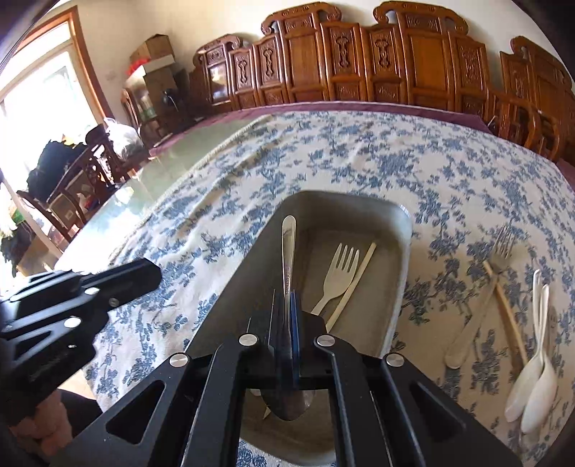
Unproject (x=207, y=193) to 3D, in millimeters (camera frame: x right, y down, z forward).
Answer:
(-137, -85, 362)

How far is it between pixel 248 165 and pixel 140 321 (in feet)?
1.065

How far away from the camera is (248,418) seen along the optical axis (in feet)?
0.436

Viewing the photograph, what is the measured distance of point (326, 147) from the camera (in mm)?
388

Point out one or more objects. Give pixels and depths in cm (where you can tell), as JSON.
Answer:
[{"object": "wooden chopstick", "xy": [508, 312]}, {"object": "grey metal tray", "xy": [403, 252]}, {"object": "pale chopstick", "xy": [356, 280], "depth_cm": 19.1}, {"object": "steel spoon", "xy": [288, 248]}, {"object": "blue-flowered tablecloth", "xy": [359, 155], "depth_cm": 34.7}, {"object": "cream plastic fork", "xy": [338, 277], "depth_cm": 19.4}]

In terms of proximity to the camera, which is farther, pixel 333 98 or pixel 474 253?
pixel 333 98

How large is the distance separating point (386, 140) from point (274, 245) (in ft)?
1.096

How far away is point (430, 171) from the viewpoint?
0.921 ft

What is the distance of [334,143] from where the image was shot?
395 mm

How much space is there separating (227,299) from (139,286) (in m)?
0.069

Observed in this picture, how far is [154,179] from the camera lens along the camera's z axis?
0.524m

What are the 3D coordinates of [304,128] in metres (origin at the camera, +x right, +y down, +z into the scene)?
(0.044, -0.274, 0.482)

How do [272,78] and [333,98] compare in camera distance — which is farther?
[272,78]

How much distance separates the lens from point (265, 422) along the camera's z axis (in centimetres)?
13.0

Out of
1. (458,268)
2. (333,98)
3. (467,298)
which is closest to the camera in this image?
(467,298)

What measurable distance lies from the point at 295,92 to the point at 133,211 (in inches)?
45.90

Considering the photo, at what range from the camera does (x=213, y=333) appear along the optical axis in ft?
0.491

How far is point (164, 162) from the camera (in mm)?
600
